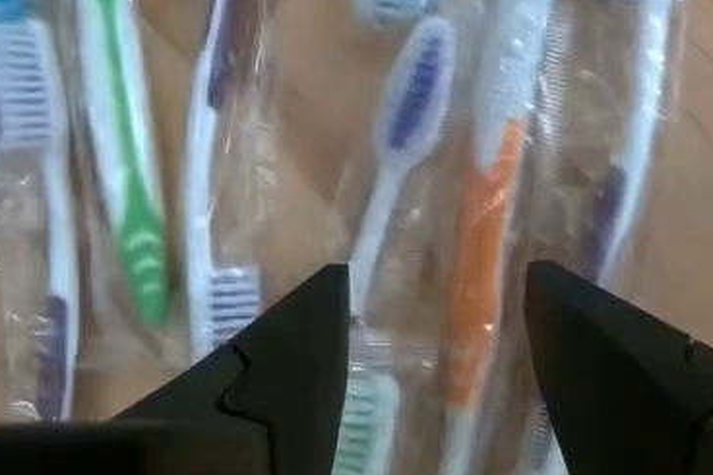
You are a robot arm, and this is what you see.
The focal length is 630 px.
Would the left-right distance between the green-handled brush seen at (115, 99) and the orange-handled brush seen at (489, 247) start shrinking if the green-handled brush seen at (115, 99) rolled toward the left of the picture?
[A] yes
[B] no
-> B
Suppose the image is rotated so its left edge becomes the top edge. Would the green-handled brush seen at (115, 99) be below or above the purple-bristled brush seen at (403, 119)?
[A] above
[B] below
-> A
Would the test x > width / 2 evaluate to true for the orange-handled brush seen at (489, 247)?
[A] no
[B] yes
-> B
